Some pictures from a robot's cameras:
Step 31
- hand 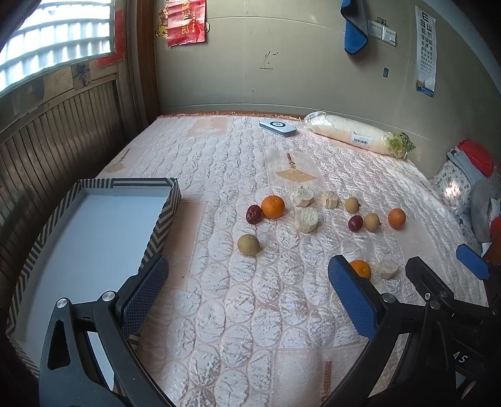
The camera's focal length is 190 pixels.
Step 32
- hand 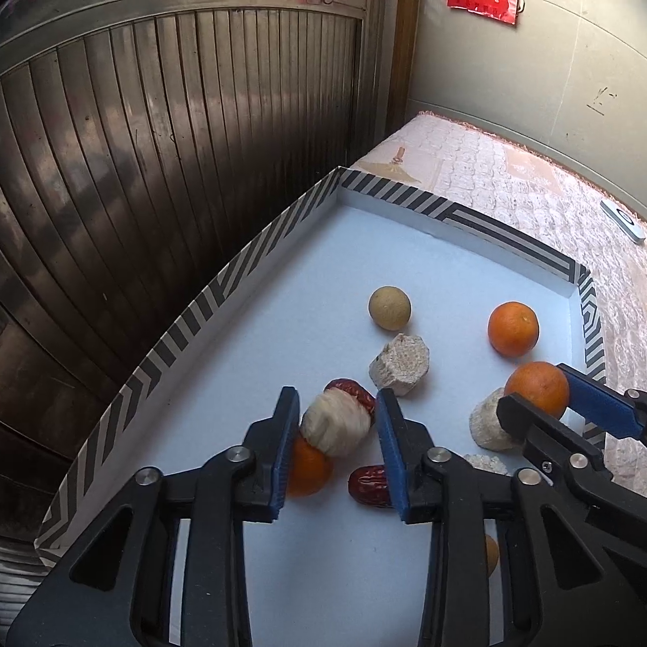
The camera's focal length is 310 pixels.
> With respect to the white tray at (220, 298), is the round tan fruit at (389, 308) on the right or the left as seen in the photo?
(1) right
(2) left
1
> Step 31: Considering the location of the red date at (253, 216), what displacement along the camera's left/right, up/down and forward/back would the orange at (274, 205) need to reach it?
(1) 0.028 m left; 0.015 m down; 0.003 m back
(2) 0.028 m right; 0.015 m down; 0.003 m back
1
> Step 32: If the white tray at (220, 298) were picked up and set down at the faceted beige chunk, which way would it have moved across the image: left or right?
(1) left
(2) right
2
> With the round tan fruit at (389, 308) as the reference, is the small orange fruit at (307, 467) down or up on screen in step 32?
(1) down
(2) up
1
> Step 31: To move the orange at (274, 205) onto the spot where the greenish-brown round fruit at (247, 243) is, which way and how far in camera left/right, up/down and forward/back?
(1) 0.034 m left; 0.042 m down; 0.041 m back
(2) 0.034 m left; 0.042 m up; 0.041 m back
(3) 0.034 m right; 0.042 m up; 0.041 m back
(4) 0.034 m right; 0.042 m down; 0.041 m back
1
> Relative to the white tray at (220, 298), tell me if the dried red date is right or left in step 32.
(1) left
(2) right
2
